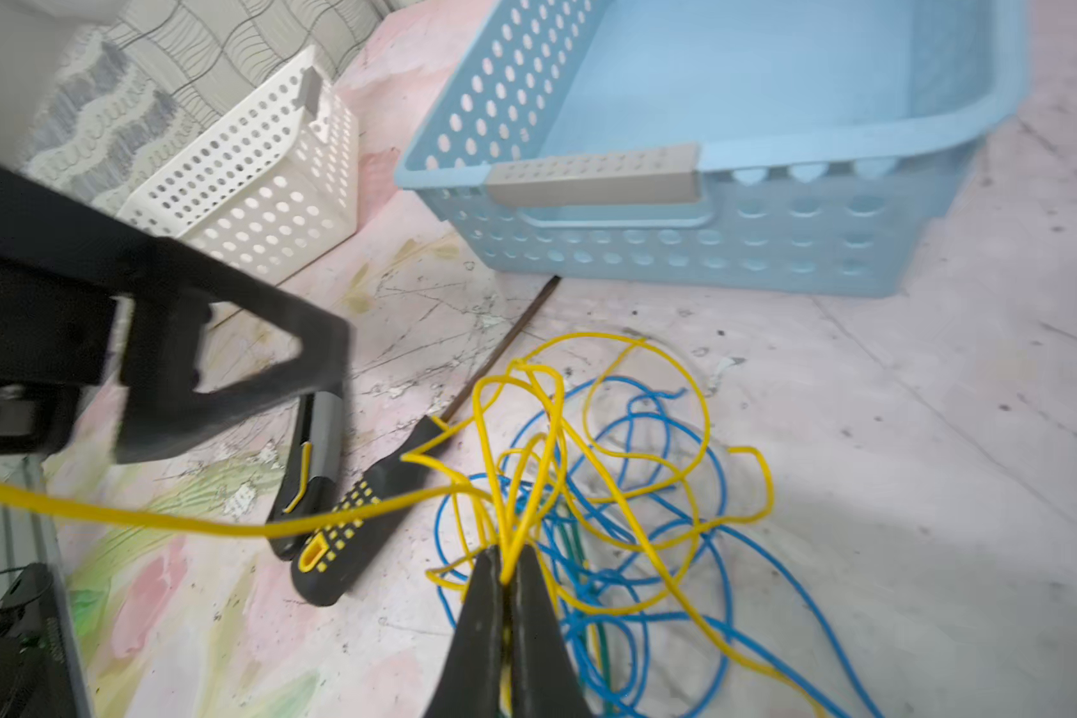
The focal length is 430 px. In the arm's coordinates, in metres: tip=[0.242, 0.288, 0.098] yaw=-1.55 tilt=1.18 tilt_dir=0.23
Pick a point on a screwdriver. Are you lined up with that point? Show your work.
Screwdriver: at (341, 548)
Going straight down, the gripper lands at: (603, 614)
Error right in the image ≈ -0.108 m
Error up in the image ≈ 0.025 m
Image right, in the arm's axes = (cos(yaw), sin(yaw)) = (cos(-1.55), sin(-1.55)) = (0.021, -1.000)
Image up, in the arm's axes = (-sin(yaw), cos(yaw)) = (1.000, 0.021)
Move = error right × image right + error up × image up = -0.108 × (0.021, -1.000) + 0.025 × (1.000, 0.021) = (0.023, 0.109) m
Target = tip + move = (0.242, 0.288) + (0.023, 0.109) = (0.265, 0.397) m
Length of the move = √(0.023² + 0.109²) = 0.111 m
Lined up (within 0.02 m)? 0.111 ≥ 0.02, so no
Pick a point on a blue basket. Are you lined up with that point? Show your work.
Blue basket: at (699, 116)
Going straight down, the gripper lands at: (603, 614)
Error right in the image ≈ 0.092 m
Error up in the image ≈ 0.222 m
Image right, in the arm's axes = (cos(yaw), sin(yaw)) = (cos(-1.55), sin(-1.55)) = (0.021, -1.000)
Image up, in the arm's axes = (-sin(yaw), cos(yaw)) = (1.000, 0.021)
Move = error right × image right + error up × image up = 0.092 × (0.021, -1.000) + 0.222 × (1.000, 0.021) = (0.224, -0.087) m
Target = tip + move = (0.242, 0.288) + (0.224, -0.087) = (0.466, 0.201) m
Length of the move = √(0.224² + (-0.087)²) = 0.240 m
Lined up (within 0.02 m)? 0.240 ≥ 0.02, so no
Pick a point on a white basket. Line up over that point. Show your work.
White basket: at (256, 194)
Going straight down, the gripper lands at: (603, 614)
Error right in the image ≈ -0.210 m
Error up in the image ≈ 0.252 m
Image right, in the arm's axes = (cos(yaw), sin(yaw)) = (cos(-1.55), sin(-1.55)) = (0.021, -1.000)
Image up, in the arm's axes = (-sin(yaw), cos(yaw)) = (1.000, 0.021)
Move = error right × image right + error up × image up = -0.210 × (0.021, -1.000) + 0.252 × (1.000, 0.021) = (0.248, 0.215) m
Target = tip + move = (0.242, 0.288) + (0.248, 0.215) = (0.490, 0.503) m
Length of the move = √(0.248² + 0.215²) = 0.328 m
Lined up before moving (within 0.02 m)? 0.328 ≥ 0.02, so no
